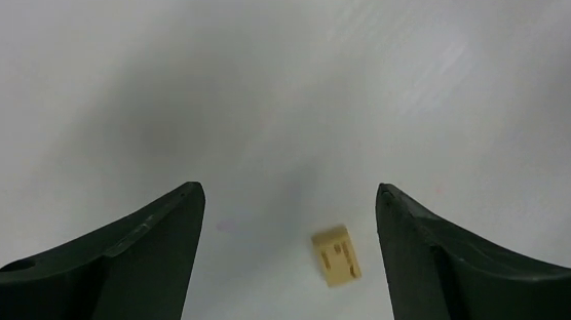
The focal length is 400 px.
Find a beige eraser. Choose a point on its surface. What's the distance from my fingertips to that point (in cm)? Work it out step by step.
Where the fingertips would meet: at (287, 190), depth ≈ 14.9 cm
Beige eraser: at (334, 247), depth ≈ 22.8 cm
Ahead = object depth - fingertip depth = 22.8 - 14.9 = 7.9 cm
Right of the fingertips ≈ 2.3 cm
Down from the fingertips ≈ 4.1 cm
Distance = √(ahead² + right² + down²) = √(7.9² + 2.3² + 4.1²) = 9.2 cm
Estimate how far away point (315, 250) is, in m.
0.232
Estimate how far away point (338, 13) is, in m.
0.190
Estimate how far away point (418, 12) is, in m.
0.194
